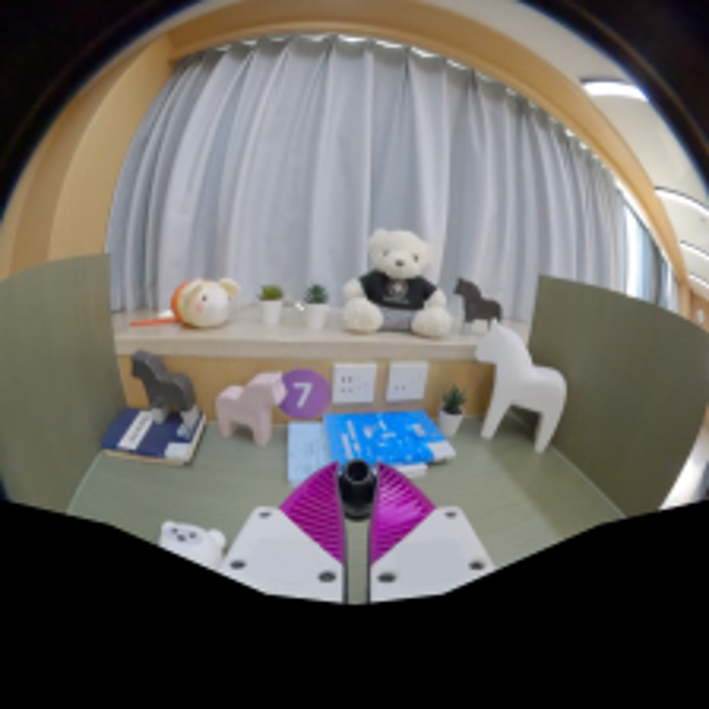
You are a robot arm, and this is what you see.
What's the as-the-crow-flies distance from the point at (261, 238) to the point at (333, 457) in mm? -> 788 mm
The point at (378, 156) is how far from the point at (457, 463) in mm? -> 1007 mm
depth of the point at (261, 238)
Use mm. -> 889 mm
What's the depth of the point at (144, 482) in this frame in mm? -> 334 mm
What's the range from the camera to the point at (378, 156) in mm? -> 828 mm
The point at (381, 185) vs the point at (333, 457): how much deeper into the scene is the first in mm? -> 402 mm
